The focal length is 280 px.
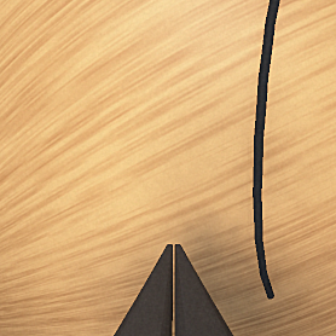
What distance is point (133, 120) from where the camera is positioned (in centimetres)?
17.8

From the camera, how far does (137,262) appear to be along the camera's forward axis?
21.9 cm

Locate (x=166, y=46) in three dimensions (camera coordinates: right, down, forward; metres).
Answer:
(-0.001, -0.074, 0.158)

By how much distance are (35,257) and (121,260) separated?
94 millimetres

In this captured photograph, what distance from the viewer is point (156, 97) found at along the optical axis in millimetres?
170

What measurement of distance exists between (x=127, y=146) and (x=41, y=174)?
0.079m

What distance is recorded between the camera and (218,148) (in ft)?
0.573

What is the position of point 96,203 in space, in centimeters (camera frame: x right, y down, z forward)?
(-5.5, 2.7, 20.5)

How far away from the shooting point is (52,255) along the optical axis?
23.6 centimetres

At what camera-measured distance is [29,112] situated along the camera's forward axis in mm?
189

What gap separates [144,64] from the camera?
164mm

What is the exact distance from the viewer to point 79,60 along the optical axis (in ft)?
0.555

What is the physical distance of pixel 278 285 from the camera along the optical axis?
0.205 m

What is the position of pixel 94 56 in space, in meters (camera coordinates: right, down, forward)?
(-0.048, -0.073, 0.167)
